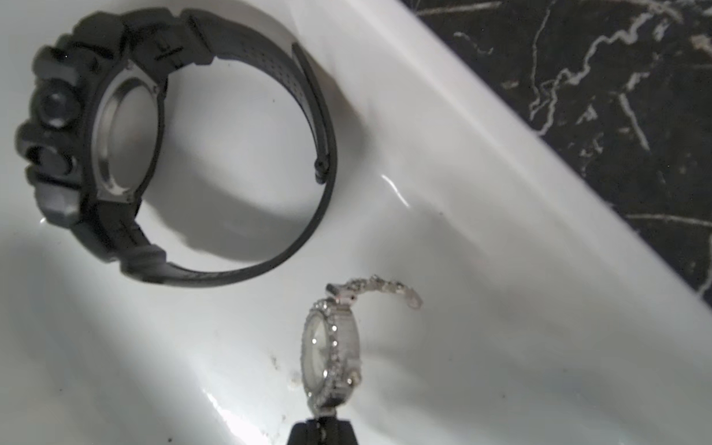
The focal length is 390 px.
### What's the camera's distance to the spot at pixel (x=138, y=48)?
0.106 m.

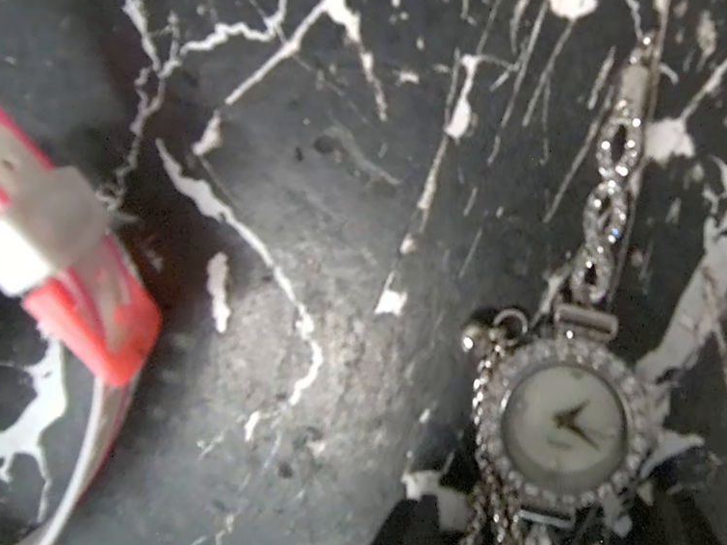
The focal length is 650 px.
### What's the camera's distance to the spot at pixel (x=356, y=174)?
0.095 m.

